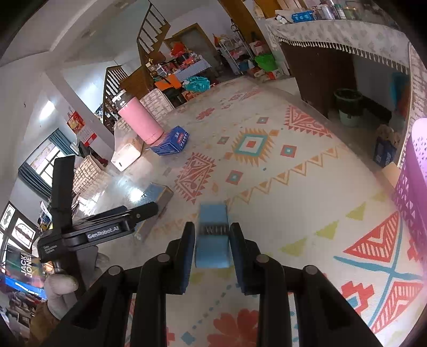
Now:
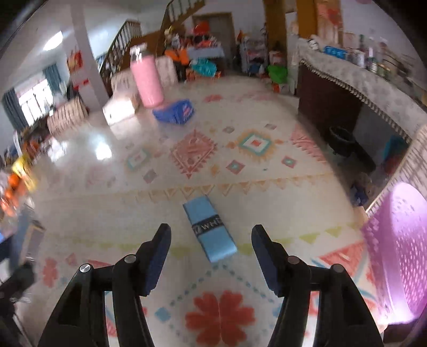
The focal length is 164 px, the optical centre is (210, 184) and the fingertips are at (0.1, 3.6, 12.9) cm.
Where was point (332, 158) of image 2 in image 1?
[345, 124]
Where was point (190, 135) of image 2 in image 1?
[189, 159]
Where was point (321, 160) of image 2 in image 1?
[324, 134]
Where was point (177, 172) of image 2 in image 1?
[183, 201]
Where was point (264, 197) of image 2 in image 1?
[268, 200]
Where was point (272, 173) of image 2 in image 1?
[273, 170]
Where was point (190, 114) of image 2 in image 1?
[185, 138]
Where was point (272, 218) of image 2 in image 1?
[282, 221]
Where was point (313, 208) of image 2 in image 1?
[327, 193]
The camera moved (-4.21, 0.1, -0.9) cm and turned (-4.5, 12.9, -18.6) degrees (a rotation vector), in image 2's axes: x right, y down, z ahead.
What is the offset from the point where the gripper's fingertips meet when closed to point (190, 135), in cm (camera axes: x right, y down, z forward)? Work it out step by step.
Same point in image 1: (189, 159)
Lens distortion: small
Without the rotation = (189, 159) rotated by (4.5, -12.9, 18.6) degrees = (162, 132)
Shift in x = 162 − 190 = -28 px
Pixels from centre = 162 − 210 = -48 px
Depth = (focal length × move right − pixels from centre × move ahead) / shift = (164 × (-4.21) − (-48) × (-0.9)) / (-28) = (-690.44 − 43.2) / (-28) = -733.64 / (-28) = 26.2 cm
Right of the camera ≈ -3.4 cm
Down from the camera ≈ -8.0 cm
From the fingertips = (right, down, depth) − fingertips = (-3.4, -8.0, 26.2) − (0.1, 3.6, 12.9) = (-3.5, -11.6, 13.3) cm
Between the fingers? no
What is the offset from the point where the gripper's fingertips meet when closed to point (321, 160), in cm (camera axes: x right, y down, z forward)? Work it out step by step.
Same point in image 1: (324, 134)
Lens distortion: significant, but it mostly cancels in the depth
Without the rotation = (324, 134) rotated by (4.5, -12.9, 18.6) degrees = (288, 157)
Shift in x = 288 − 321 = -33 px
Pixels from centre = 288 − 210 = 78 px
Depth = (focal length × move right − pixels from centre × move ahead) / shift = (164 × (-4.21) − 78 × (-0.9)) / (-33) = (-690.44 − (-70.2)) / (-33) = -620.24 / (-33) = 18.8 cm
Right of the camera ≈ 15.4 cm
Down from the camera ≈ -3.3 cm
From the fingertips = (right, down, depth) − fingertips = (15.4, -3.3, 18.8) − (0.1, 3.6, 12.9) = (15.3, -6.9, 5.9) cm
Between the fingers? no
